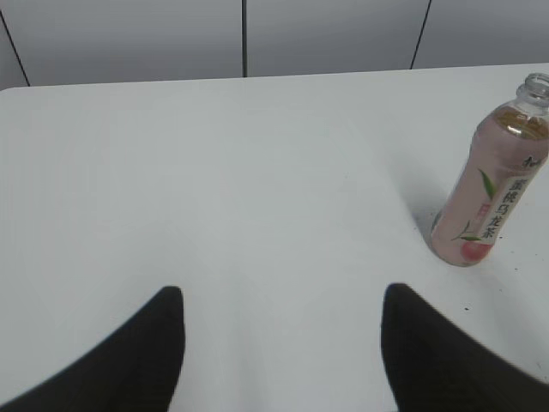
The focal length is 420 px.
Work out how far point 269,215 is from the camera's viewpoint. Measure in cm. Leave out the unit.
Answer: 51.1
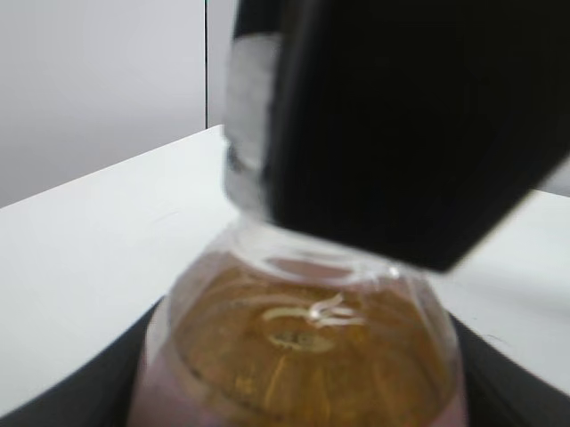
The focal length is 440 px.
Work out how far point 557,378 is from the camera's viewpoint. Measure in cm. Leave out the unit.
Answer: 29.1
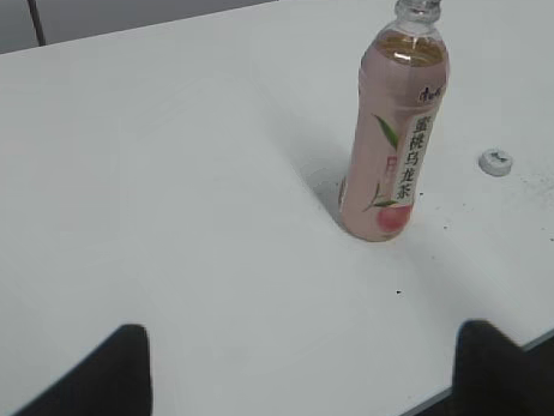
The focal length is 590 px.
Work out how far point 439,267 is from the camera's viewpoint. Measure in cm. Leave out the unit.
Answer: 48.5
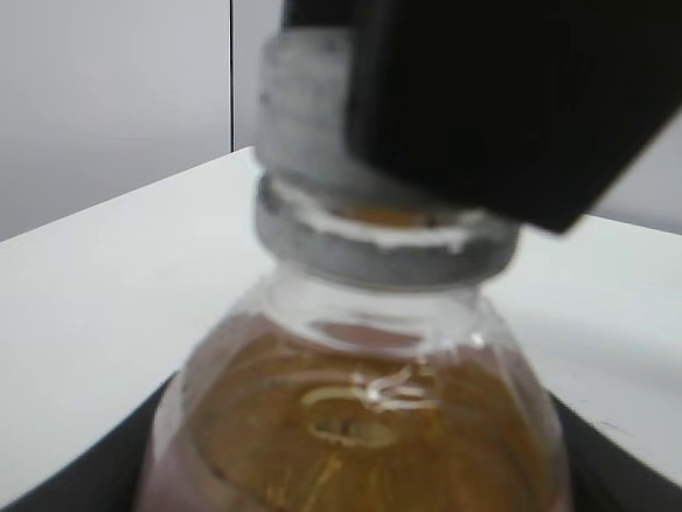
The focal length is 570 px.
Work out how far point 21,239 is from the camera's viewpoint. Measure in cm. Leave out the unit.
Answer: 46.7
